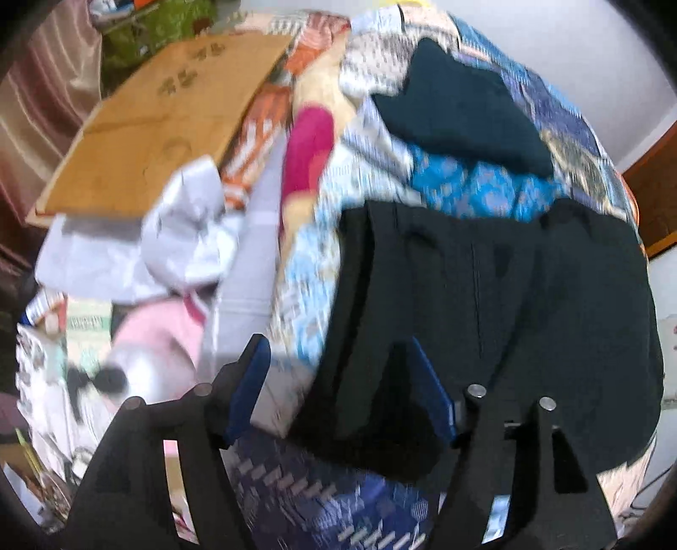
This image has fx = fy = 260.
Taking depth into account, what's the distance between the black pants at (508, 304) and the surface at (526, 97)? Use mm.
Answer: 578 mm
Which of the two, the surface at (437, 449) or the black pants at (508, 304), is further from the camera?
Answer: The black pants at (508, 304)
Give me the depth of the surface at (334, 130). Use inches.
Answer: 9.0 in
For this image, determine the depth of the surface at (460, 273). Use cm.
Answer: 16.4 cm
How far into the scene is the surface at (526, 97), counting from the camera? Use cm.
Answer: 38.0 cm
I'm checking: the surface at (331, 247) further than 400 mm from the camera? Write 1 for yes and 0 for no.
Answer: 0
